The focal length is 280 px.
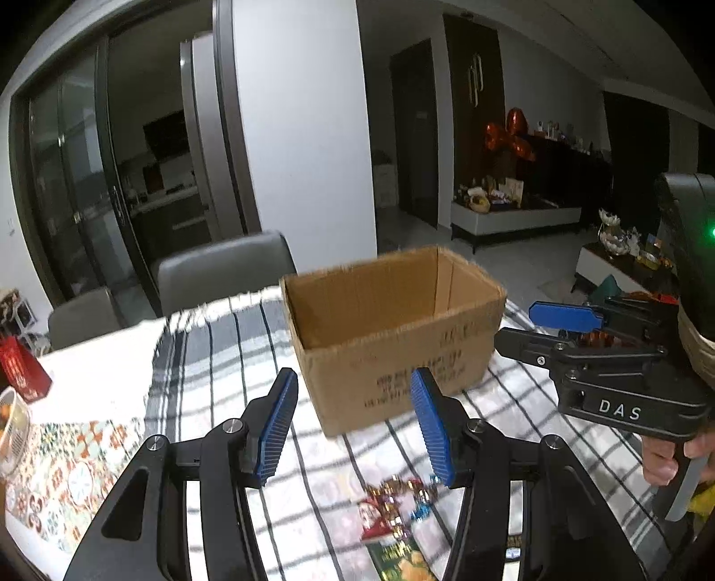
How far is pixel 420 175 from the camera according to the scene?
2818 mm

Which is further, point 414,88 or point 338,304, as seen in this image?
point 414,88

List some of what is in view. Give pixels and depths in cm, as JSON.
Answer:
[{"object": "cardboard box", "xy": [393, 340], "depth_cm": 24.3}, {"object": "checked cloth", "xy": [215, 358], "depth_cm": 44.7}]

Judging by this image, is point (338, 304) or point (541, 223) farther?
point (541, 223)

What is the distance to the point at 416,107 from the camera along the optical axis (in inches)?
93.70

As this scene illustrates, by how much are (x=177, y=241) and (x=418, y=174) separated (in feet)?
9.815

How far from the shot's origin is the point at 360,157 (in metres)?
1.231

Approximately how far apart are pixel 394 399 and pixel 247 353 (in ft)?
0.915

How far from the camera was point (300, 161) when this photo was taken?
3.791ft

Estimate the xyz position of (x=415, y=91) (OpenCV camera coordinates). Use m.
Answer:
(0.661, -2.290, 2.264)

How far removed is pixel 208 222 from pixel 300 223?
0.583 metres

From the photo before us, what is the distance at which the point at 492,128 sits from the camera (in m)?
1.910

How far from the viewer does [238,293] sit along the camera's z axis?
63.1 cm

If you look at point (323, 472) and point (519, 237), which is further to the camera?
point (519, 237)

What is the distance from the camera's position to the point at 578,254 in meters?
2.182

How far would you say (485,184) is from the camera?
2.246 m

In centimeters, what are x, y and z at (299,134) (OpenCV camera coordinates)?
(-25.6, -78.3, 107.8)

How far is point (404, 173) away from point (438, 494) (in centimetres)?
349.9
